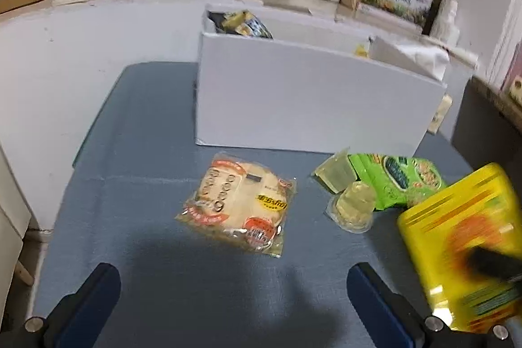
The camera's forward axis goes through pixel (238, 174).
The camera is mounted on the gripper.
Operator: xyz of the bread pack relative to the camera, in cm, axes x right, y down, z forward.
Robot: (0.3, 1.9, 21.3)
